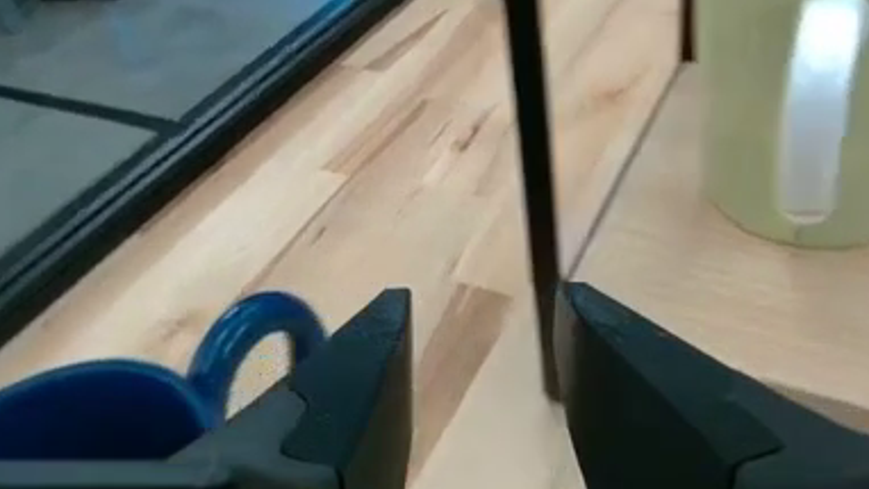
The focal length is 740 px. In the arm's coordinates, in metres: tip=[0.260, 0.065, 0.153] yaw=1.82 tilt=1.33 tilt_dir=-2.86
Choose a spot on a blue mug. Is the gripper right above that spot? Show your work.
Blue mug: pixel (98, 410)
Going straight down, the gripper lands: below the picture
Offset right in the picture ≈ -0.118 m
Offset up in the picture ≈ 0.067 m
Picture right, in the arm's axes = (cos(yaw), sin(yaw)) = (cos(1.82), sin(1.82)) = (-0.247, 0.969)
Picture up, in the arm's axes = (-sin(yaw), cos(yaw)) = (-0.969, -0.247)
Move = offset right × picture right + offset up × picture up = -0.118 × (-0.247, 0.969) + 0.067 × (-0.969, -0.247) = (-0.036, -0.131) m
Target = tip + move = (0.260, 0.065) + (-0.036, -0.131) = (0.224, -0.066) m
Distance to move = √((-0.036)² + (-0.131)²) = 0.136 m
Lined up (within 0.02 m)? 0.136 ≥ 0.02, so no
